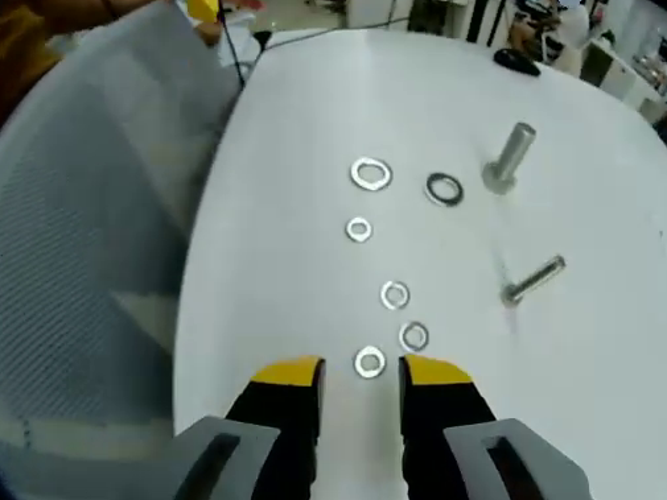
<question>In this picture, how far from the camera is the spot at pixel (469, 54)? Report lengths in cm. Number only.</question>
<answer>37.3</answer>
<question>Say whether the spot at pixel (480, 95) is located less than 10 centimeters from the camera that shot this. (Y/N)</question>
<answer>N</answer>
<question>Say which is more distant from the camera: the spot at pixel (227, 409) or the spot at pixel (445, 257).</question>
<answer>spot at pixel (445, 257)</answer>
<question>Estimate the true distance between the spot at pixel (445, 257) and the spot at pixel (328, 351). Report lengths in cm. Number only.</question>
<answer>10.2</answer>
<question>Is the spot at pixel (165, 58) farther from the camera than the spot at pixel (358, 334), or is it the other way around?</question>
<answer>spot at pixel (165, 58)</answer>
